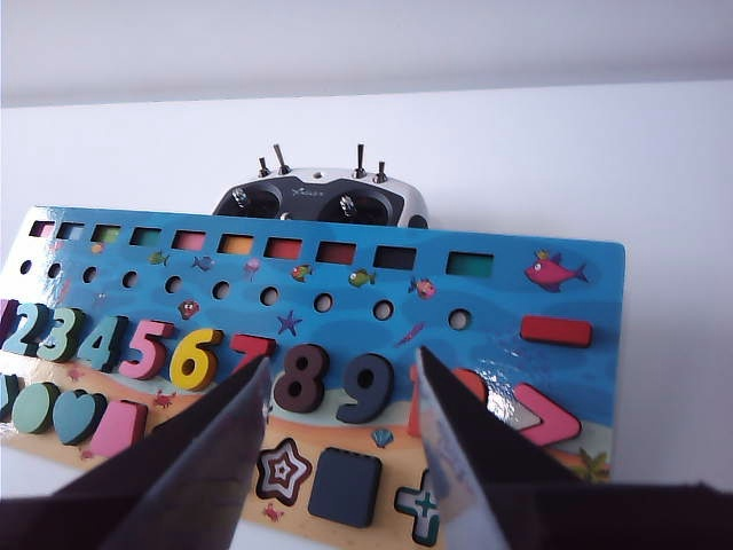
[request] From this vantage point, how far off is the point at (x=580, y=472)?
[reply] 24.8cm.
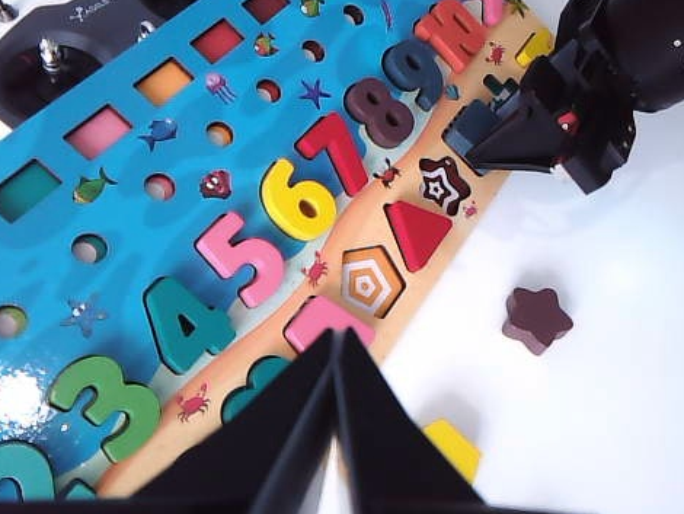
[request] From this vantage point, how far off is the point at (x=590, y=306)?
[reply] 34.6cm.
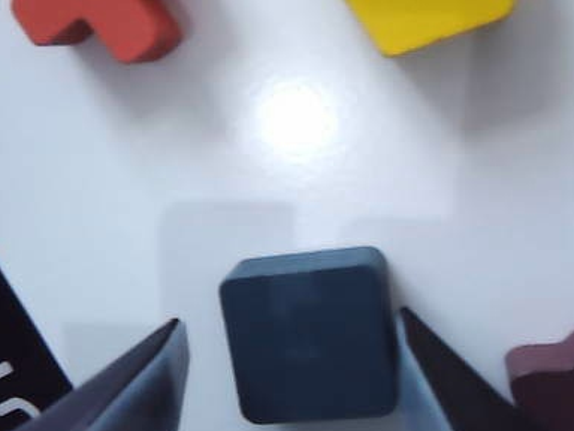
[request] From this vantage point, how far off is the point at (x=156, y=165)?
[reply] 15.1cm.
